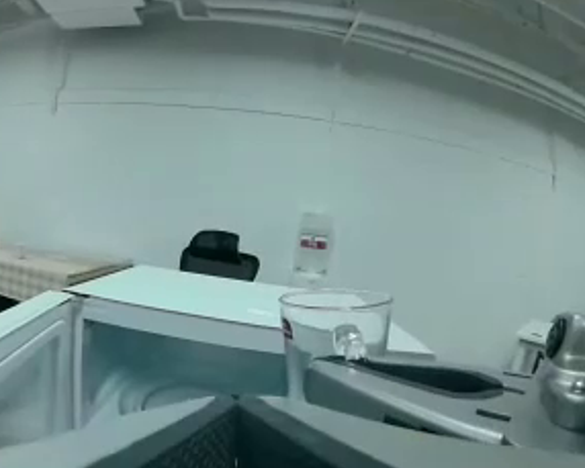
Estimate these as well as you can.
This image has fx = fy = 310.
Input: Next: the cup seen at 334,325 or the point at 313,90, which is closer to the camera?
1. the cup seen at 334,325 2. the point at 313,90
Output: 1
Input: How far into the scene is the point at 369,205, counting from the camera?
1. 8.8 ft 2. 5.7 ft
Output: 1
Input: Estimate the distance from the camera to the point at 346,19.
1. 4.8 ft 2. 7.0 ft
Output: 2
Input: what is distance of the point at 455,432 to the camera
1. 0.3 ft 2. 0.1 ft
Output: 1
Input: What's the distance to the point at 383,229 from the camera position?
1. 8.8 ft 2. 4.1 ft 3. 40.5 ft 4. 18.9 ft
Output: 1
Input: Quick sanity check: the point at 131,15 more than 4 ft out from the camera?
1. Yes 2. No
Output: 1
